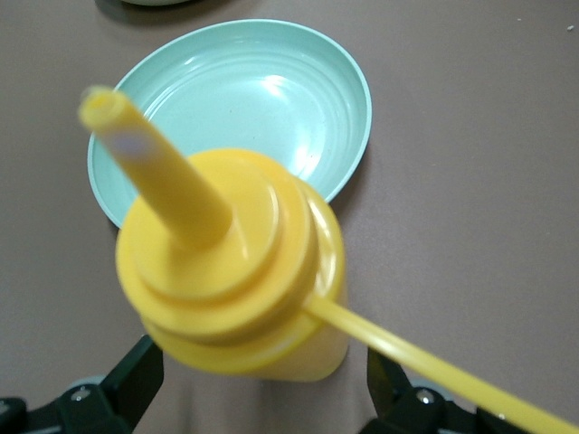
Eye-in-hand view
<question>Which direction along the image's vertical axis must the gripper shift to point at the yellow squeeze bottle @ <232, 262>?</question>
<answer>Up</answer>
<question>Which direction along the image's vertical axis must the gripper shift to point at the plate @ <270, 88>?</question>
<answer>Up</answer>
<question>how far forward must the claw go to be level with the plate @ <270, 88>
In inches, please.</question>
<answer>Around 5.1 inches</answer>
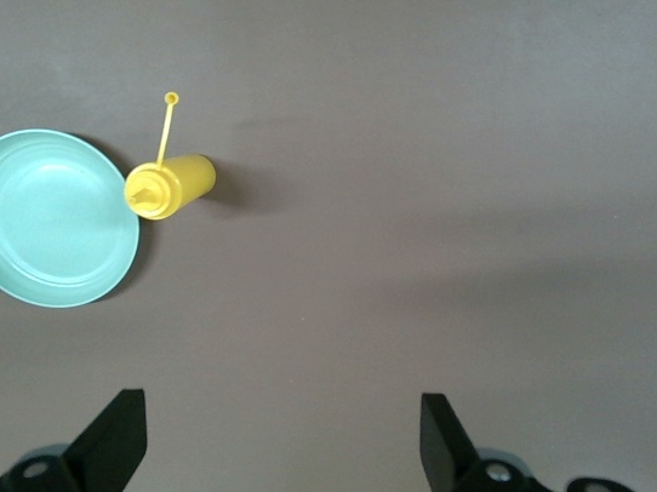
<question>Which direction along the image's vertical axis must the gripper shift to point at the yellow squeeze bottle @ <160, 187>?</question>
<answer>Up</answer>
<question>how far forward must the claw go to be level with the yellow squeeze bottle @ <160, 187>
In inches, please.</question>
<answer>Around 9.0 inches</answer>
